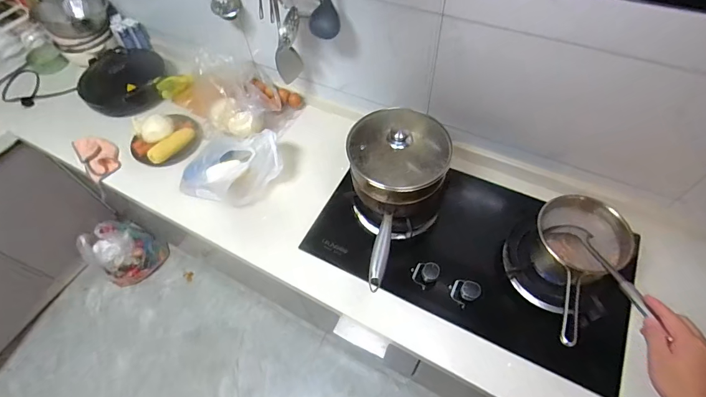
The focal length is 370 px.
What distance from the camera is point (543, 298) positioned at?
87.7 centimetres

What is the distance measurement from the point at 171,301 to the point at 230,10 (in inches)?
57.62

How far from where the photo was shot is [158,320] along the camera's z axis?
5.999ft

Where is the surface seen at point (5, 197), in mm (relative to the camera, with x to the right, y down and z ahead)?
(-1463, -3, 1542)

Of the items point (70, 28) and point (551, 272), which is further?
point (70, 28)

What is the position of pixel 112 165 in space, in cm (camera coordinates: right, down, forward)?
(-78.0, -10.8, 119.2)

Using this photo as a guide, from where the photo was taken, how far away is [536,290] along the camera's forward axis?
887 mm

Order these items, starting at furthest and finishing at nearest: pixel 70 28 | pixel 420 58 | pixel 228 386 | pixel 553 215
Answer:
1. pixel 228 386
2. pixel 70 28
3. pixel 420 58
4. pixel 553 215

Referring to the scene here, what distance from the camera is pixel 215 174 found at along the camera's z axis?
3.206ft

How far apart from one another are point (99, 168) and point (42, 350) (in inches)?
52.47

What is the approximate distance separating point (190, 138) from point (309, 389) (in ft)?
3.844

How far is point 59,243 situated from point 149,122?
1124 mm

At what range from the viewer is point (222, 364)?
1657 mm

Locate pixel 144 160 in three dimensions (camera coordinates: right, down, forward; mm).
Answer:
(-690, -126, 1219)

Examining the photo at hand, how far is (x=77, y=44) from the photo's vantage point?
4.749 ft

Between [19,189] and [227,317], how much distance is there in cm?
104.8

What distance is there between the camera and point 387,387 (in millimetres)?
1618

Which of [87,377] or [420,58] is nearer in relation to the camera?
[420,58]

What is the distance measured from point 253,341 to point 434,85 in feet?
4.542

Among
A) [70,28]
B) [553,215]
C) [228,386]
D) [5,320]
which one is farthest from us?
[5,320]

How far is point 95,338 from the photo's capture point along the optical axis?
1.815 meters

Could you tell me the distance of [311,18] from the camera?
93.4cm

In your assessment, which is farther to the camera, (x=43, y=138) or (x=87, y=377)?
(x=87, y=377)
